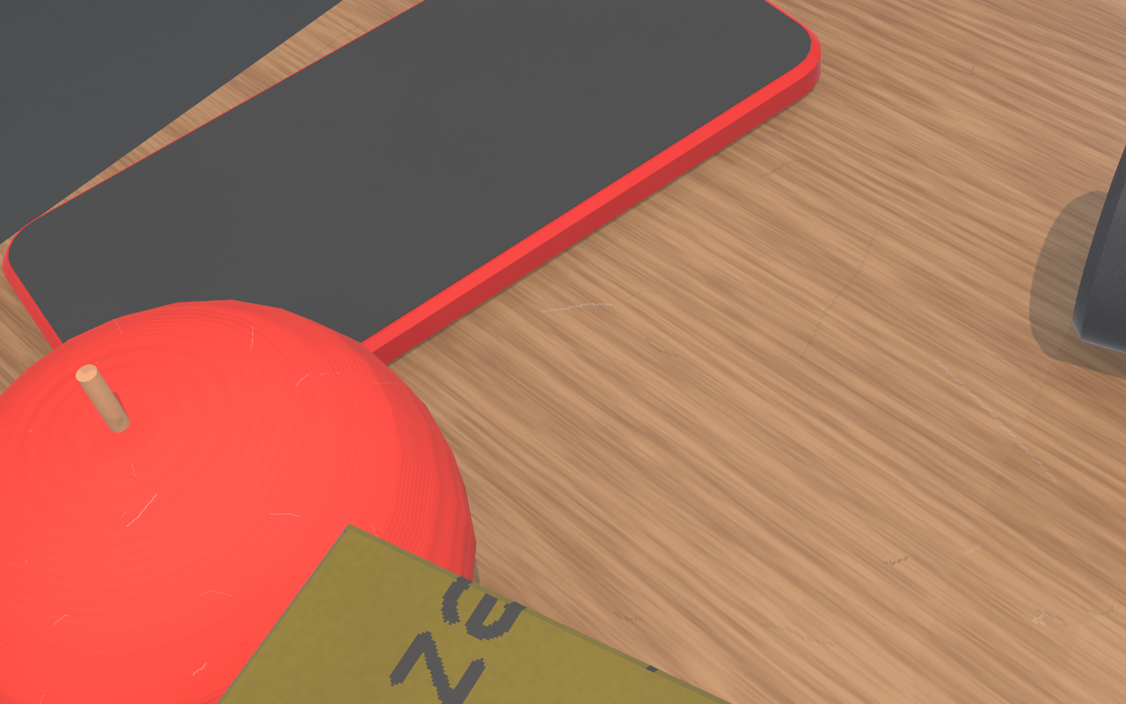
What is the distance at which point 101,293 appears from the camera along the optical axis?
0.880 ft

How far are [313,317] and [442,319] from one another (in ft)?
0.076

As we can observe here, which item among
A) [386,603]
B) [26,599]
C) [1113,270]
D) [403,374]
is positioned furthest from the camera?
[403,374]

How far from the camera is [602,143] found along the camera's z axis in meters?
0.275

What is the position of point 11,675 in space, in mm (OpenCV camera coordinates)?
(-64, 37, 167)

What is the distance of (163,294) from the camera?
26.6cm

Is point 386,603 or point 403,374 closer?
point 386,603

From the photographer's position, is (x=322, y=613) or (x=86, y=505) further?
(x=86, y=505)

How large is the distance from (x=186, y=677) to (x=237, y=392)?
0.112 ft

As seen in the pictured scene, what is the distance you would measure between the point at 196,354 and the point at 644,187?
0.376 ft

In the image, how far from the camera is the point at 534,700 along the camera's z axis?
5.07 inches

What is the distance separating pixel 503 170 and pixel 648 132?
0.094 ft

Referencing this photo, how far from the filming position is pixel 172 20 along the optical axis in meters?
1.863

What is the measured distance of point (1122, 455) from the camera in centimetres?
22.8

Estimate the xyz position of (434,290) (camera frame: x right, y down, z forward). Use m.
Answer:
(-0.023, -0.011, 0.257)

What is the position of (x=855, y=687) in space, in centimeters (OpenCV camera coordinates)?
(4.3, 4.9, 21.0)

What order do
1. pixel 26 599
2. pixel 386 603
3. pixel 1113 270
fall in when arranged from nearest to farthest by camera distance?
pixel 386 603, pixel 26 599, pixel 1113 270

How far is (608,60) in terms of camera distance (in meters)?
0.289

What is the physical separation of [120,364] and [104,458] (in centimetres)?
1.5

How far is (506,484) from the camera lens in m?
0.240

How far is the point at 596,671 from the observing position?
13.0cm

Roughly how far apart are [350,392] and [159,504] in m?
0.029
